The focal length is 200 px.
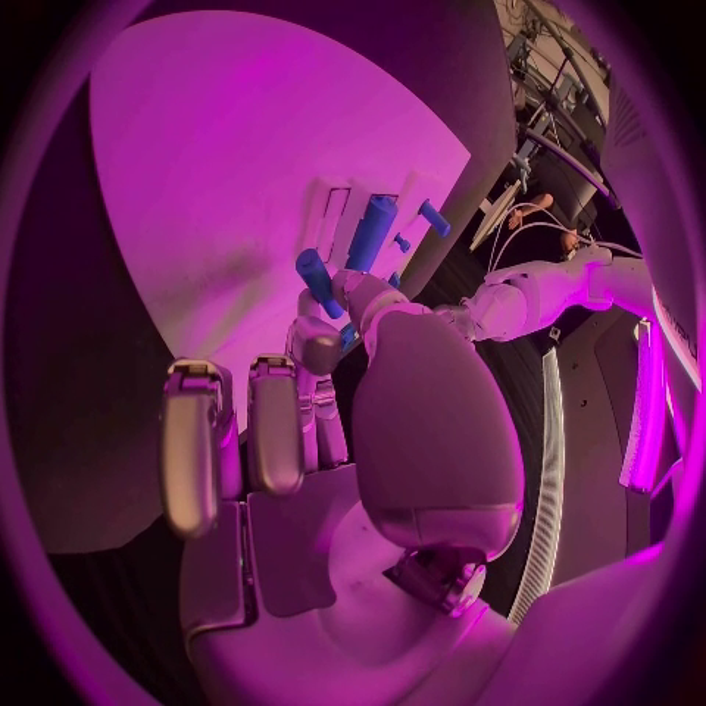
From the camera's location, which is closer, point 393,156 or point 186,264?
point 186,264

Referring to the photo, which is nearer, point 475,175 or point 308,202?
point 308,202

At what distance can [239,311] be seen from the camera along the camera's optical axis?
0.133 metres

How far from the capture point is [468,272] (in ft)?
5.876

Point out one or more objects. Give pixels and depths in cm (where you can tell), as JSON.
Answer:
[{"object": "small blue peg", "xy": [318, 281]}, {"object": "upright blue block", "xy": [369, 230], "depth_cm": 14.0}]

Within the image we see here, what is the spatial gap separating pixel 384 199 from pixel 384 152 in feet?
0.107

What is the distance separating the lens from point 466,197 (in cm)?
35.5

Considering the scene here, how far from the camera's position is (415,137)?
4.99 inches

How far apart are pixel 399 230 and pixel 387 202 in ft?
0.327

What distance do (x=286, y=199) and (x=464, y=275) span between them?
2.111m

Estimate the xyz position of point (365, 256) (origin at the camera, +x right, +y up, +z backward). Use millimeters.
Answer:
(16, 65, -159)

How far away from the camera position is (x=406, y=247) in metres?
0.222

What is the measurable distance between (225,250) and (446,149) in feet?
0.793

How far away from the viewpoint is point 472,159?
0.767 feet

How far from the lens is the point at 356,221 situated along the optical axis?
137 millimetres

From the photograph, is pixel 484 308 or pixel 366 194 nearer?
pixel 366 194

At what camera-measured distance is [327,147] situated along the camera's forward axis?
9.3cm

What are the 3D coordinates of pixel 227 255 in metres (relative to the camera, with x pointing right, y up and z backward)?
(-0.069, 0.045, -0.096)
